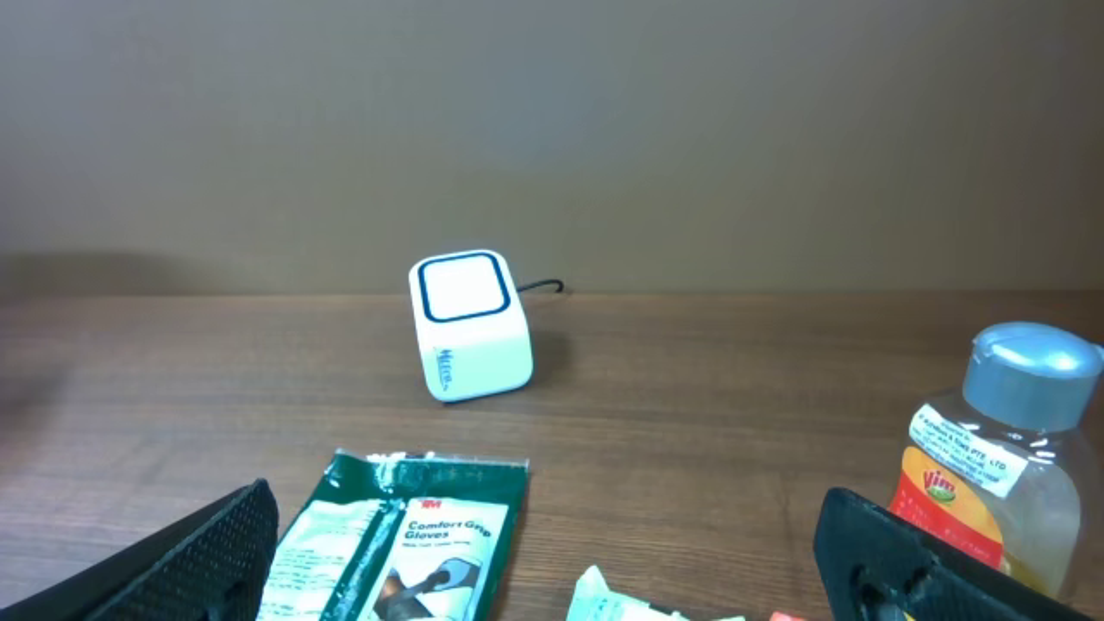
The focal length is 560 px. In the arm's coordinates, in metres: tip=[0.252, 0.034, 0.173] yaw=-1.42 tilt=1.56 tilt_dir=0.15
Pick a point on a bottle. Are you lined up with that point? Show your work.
Bottle: at (1001, 457)
Going straight down, the gripper lands: below the image
Gap right in the image ~ 0.160 m
Gap up in the image ~ 0.089 m
Image right, in the arm's axes = (cos(yaw), sin(yaw)) = (cos(-1.42), sin(-1.42)) = (0.150, -0.989)
Image up, in the arm's axes = (-sin(yaw), cos(yaw)) = (0.989, 0.150)
Move = gap right * image right + gap up * image up = 0.160 * (0.150, -0.989) + 0.089 * (0.989, 0.150) = (0.112, -0.145) m
New position = tip + move = (0.252, 0.034) + (0.112, -0.145) = (0.364, -0.111) m
Distance to move = sqrt(0.112**2 + (-0.145)**2) = 0.183 m
Lined up (within 0.02 m)? 0.183 >= 0.02, so no
